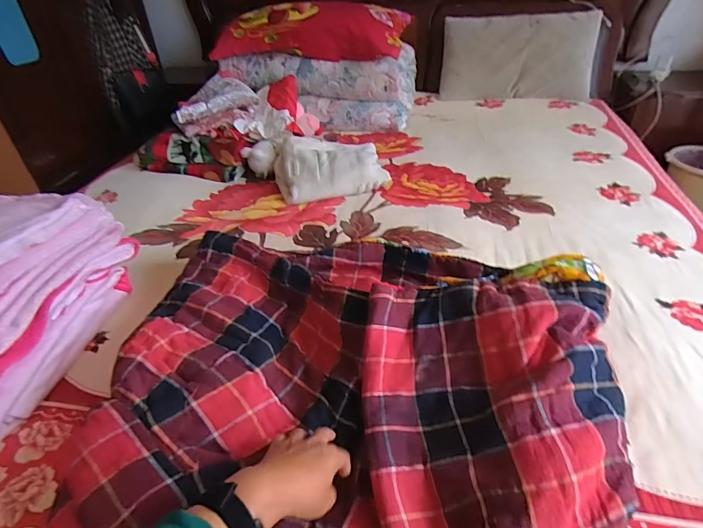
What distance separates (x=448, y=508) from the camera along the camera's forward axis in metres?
0.466

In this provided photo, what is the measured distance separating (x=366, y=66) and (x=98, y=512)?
4.491ft

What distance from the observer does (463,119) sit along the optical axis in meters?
1.567

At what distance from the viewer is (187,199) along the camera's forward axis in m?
1.179

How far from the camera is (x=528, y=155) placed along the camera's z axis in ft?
4.223

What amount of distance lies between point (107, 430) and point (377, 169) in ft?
2.863

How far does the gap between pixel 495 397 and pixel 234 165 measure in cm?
102.1

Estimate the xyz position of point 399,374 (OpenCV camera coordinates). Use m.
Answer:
(0.067, 0.153, 0.575)

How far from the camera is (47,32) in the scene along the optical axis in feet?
5.071

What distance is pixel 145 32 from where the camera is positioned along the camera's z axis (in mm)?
1986

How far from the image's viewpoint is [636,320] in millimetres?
733

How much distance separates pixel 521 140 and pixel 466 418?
112.2 centimetres

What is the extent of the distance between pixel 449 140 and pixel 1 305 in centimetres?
127.5

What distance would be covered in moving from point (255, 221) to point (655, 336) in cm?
86.5

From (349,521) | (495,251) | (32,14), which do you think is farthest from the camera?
(32,14)

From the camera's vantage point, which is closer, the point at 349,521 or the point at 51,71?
the point at 349,521

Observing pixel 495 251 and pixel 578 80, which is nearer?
pixel 495 251

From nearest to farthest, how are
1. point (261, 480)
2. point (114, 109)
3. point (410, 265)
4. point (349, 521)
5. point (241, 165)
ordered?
point (261, 480) < point (349, 521) < point (410, 265) < point (241, 165) < point (114, 109)

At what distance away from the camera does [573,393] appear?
1.663 ft

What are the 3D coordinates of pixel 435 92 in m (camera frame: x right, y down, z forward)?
(0.349, -0.713, 1.733)

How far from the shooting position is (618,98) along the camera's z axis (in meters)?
1.615

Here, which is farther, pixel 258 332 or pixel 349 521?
pixel 258 332

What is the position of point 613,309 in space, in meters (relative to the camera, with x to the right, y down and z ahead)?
(0.482, 0.083, 0.763)
